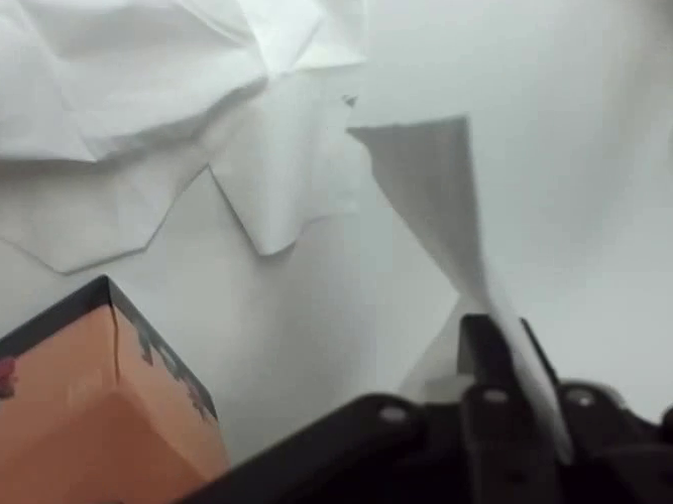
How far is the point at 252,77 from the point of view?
40.3cm

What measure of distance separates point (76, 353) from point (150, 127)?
12.6 cm

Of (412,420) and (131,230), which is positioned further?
(131,230)

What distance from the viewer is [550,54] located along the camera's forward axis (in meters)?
0.49

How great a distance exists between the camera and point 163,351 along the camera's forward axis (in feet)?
1.53

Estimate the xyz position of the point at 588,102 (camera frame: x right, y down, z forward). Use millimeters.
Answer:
(176, -105, 516)

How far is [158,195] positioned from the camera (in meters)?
0.45

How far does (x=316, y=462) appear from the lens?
0.347 ft

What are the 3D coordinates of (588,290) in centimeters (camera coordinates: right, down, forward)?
(20.5, 3.2, 59.5)

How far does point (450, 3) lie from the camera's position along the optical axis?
0.45 metres

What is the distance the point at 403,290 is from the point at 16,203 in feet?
0.85

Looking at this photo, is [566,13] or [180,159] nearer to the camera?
[180,159]

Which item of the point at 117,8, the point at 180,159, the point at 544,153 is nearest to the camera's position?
the point at 117,8

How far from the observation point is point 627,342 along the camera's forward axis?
2.088ft

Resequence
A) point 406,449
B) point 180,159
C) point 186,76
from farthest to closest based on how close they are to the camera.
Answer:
point 180,159, point 186,76, point 406,449

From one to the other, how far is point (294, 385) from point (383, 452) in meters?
0.44

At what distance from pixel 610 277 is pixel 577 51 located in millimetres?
195

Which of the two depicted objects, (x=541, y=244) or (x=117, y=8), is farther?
(x=541, y=244)

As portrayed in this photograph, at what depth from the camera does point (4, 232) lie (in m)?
0.43

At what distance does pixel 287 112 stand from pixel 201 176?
6.5 cm

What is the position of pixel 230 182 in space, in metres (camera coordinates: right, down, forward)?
(-0.063, -0.041, 0.449)

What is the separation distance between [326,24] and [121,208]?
16.0 cm

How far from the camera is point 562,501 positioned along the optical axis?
91 millimetres
